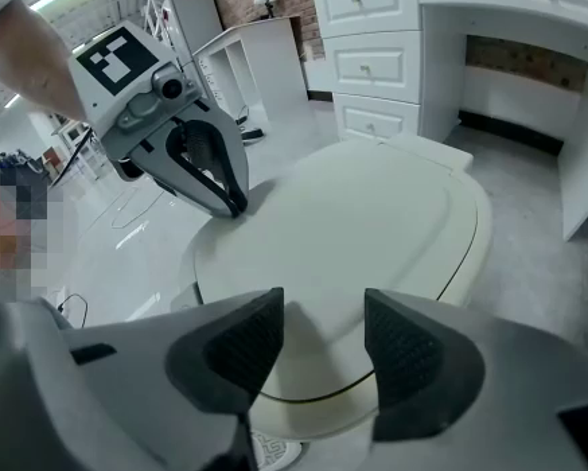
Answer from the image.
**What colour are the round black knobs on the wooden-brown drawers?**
The drawers are white, not brown, and their knobs are not black.

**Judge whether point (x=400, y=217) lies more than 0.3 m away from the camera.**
no

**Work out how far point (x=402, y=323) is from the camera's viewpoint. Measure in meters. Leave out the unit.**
0.076

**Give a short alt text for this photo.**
Grippers around a closed toilet lid

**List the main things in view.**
Toilet, two grippers, white drawers, desk, square marker, part of an arm, floor

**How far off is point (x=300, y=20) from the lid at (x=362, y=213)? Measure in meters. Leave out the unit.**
1.866

